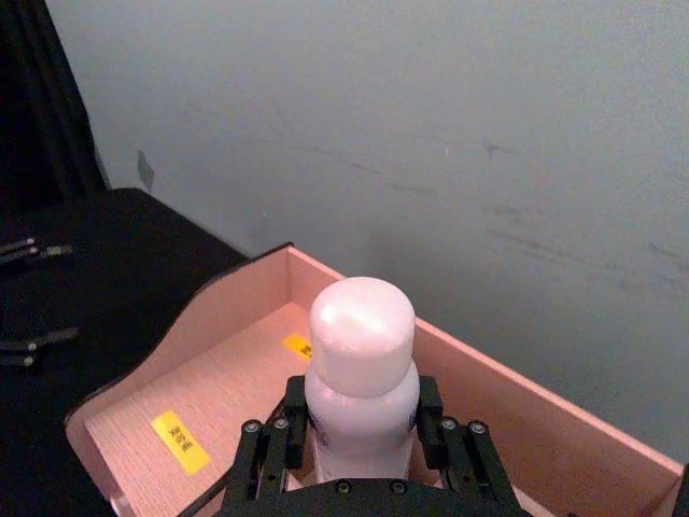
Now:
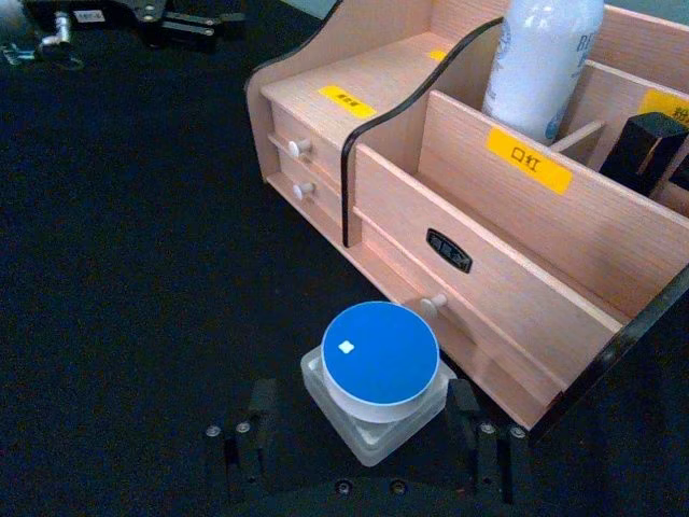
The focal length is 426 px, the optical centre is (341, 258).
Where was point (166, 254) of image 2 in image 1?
out of view
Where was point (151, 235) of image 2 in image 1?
out of view
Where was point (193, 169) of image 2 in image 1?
[23, 485]
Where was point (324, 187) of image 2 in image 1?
out of view
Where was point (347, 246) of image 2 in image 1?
out of view
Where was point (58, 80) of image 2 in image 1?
out of view
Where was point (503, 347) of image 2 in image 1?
out of view
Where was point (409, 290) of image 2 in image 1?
out of view
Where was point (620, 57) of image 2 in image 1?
[461, 380]
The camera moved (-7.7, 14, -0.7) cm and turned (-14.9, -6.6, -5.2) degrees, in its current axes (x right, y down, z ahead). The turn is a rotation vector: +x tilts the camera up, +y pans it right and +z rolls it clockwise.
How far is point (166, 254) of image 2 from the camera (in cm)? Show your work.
In image 1: out of view, so can't triangulate
Depth by eye ~ 31.1 cm
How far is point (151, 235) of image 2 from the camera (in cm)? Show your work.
In image 1: out of view, so can't triangulate
Depth by eye ~ 32.4 cm
